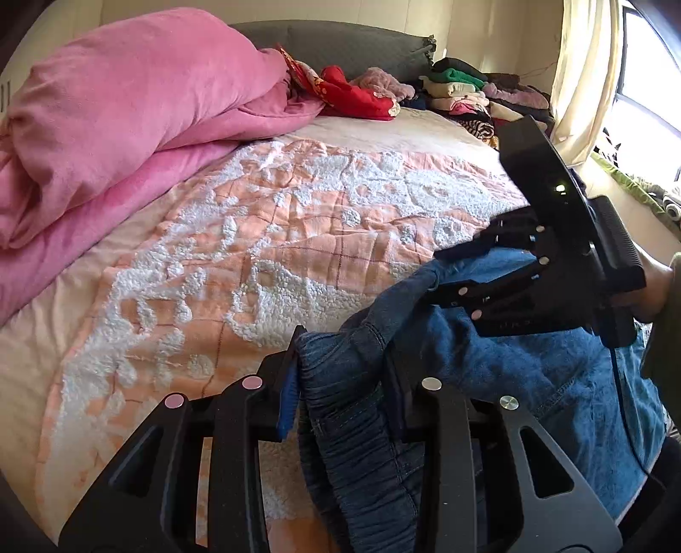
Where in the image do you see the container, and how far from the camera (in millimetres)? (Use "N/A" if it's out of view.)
N/A

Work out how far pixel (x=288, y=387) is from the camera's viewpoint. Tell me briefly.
Close to 81 mm.

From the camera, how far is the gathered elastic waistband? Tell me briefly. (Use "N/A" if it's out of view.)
Close to 125 mm.

